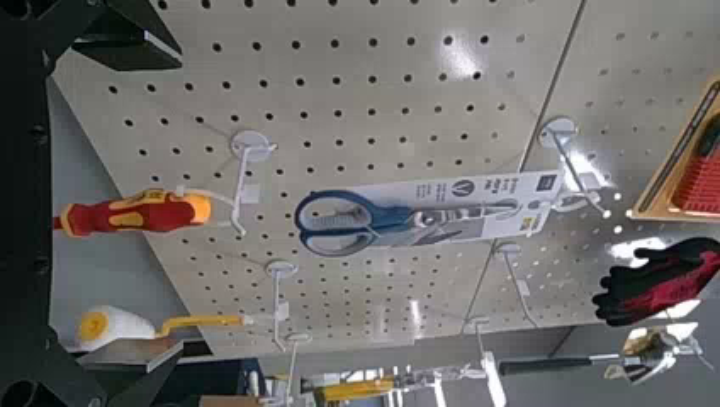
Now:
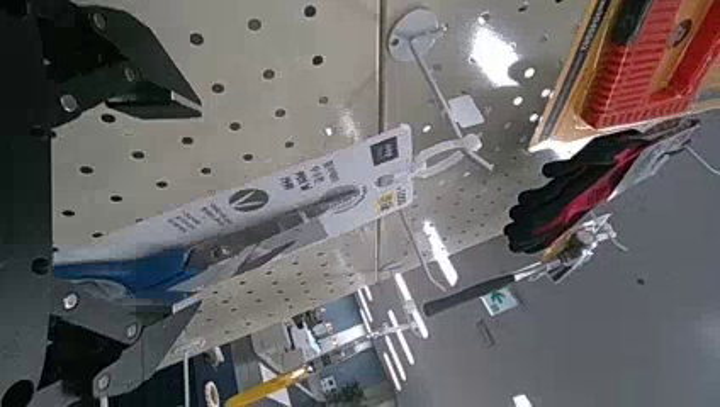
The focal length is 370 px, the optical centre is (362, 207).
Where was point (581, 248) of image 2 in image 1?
[663, 350]
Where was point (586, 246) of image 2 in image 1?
[669, 348]
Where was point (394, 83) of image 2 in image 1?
[534, 161]
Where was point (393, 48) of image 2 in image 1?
[541, 137]
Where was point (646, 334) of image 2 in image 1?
out of view
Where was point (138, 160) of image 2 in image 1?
[369, 171]
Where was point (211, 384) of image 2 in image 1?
out of view
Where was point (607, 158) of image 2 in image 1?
[695, 254]
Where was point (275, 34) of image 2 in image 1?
[478, 116]
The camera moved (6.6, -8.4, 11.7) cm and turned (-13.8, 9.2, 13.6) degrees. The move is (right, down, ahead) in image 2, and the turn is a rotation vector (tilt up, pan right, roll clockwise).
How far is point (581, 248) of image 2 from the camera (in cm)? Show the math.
Same point in image 1: (663, 350)
Lens distortion: small
Without the rotation = (663, 350) rotated by (13.8, -9.2, -13.6) degrees = (578, 189)
Parallax in y = 189 − 248 = -59 px
Pixels from centre = 189 − 207 = -18 px
Depth = (focal length × move down − pixels from centre × move ahead) ÷ parallax = (370 × (-8.4) − (-18) × 11.7) ÷ (-59) = (-3108 − (-210.6)) ÷ (-59) = -2897.4 ÷ (-59) = 49.1 cm
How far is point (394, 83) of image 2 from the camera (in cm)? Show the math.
Same point in image 1: (534, 161)
Lens distortion: small
Without the rotation = (534, 161) rotated by (13.8, -9.2, -13.6) degrees = (450, 38)
Parallax in x = 450 − 394 = 56 px
Pixels from centre = 450 − 362 = 88 px
Depth = (focal length × move right − pixels from centre × move ahead) ÷ parallax = (370 × 6.6 − 88 × 11.7) ÷ 56 = (2442 − 1029.6) ÷ 56 = 1412.4 ÷ 56 = 25.2 cm
